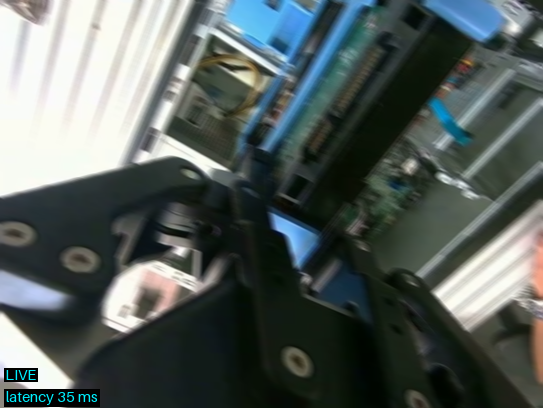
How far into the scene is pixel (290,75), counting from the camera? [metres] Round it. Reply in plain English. 0.19 m.
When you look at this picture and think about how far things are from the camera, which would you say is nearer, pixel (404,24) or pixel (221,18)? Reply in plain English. Pixel (404,24) is closer to the camera.
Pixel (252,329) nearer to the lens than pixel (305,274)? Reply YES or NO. YES
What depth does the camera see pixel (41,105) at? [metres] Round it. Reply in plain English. 0.50 m from the camera.
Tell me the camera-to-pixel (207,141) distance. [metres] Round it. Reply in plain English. I'd say 0.38 m.
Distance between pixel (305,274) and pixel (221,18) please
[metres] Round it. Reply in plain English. Looks like 0.24 m.
